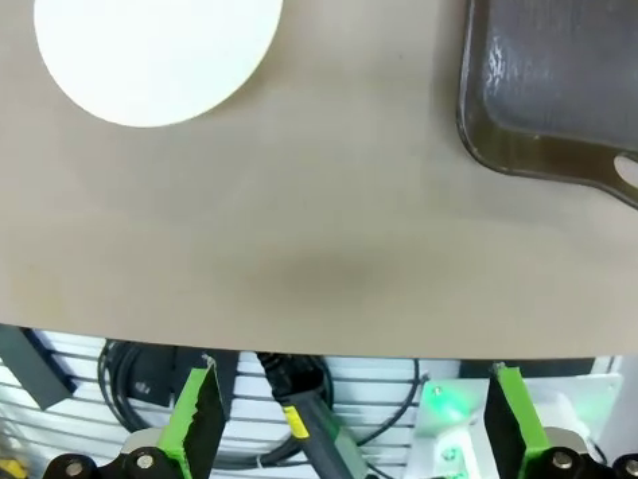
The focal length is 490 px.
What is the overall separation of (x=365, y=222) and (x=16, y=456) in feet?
1.99

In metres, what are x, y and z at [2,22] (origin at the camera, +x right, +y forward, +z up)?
(-0.186, 0.223, 0.125)

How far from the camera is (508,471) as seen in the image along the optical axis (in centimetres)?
10.3

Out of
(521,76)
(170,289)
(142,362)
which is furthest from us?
(142,362)

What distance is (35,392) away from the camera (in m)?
0.47

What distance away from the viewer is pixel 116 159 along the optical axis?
253 millimetres

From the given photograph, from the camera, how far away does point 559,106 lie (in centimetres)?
23.4

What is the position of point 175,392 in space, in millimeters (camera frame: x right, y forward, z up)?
(-148, 470, -155)

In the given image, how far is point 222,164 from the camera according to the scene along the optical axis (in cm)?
25.4

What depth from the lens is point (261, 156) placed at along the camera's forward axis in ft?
0.83

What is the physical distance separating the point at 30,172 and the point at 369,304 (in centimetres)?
21.8

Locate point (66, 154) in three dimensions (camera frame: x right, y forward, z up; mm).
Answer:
(-145, 252, 49)

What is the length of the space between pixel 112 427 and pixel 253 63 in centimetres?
48.1

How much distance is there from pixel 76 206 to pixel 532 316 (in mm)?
285

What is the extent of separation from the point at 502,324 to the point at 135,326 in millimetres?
230

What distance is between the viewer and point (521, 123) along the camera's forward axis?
23.9 centimetres

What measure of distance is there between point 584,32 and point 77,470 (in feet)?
0.93

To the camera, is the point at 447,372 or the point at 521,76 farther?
the point at 447,372

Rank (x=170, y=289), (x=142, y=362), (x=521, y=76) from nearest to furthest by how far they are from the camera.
1. (x=521, y=76)
2. (x=170, y=289)
3. (x=142, y=362)

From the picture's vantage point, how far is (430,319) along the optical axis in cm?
28.5

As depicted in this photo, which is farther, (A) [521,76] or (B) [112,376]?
(B) [112,376]

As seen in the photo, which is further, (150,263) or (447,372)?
(447,372)

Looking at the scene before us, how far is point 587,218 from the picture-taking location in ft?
0.85
